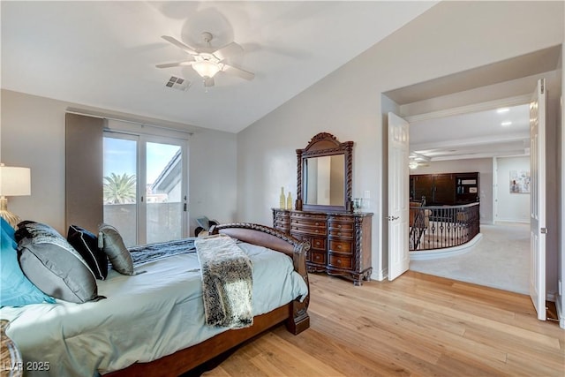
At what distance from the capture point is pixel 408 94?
12.4 feet

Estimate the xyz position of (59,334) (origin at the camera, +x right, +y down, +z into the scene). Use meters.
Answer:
(-1.11, 0.72, 1.28)

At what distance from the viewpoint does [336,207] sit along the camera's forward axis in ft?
13.6

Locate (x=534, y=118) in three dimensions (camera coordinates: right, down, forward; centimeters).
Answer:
(276, -76, 282)

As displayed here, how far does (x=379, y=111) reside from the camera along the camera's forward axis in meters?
3.73

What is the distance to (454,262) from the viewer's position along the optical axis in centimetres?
460

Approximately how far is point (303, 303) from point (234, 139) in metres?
4.37

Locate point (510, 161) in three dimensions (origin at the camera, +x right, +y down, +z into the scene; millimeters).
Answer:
(8363, -1003, 9469)

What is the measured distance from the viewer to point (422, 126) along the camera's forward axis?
571cm

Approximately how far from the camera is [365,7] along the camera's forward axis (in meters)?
3.06

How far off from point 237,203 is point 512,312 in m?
4.86

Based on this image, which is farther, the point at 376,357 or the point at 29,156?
the point at 29,156

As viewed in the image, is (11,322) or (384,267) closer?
(11,322)

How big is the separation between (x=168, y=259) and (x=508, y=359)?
2.90 m

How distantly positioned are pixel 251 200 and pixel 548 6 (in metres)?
5.01

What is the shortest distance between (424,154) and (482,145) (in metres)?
1.71

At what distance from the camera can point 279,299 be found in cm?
220

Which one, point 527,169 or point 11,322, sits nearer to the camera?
point 11,322

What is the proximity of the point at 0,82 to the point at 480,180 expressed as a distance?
1287 centimetres

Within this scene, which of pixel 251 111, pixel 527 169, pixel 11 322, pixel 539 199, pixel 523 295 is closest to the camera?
pixel 11 322

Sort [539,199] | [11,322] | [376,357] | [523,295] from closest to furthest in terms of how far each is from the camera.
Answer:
[11,322]
[376,357]
[539,199]
[523,295]

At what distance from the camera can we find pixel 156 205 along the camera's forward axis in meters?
4.75

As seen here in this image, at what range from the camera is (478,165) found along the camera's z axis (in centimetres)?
986
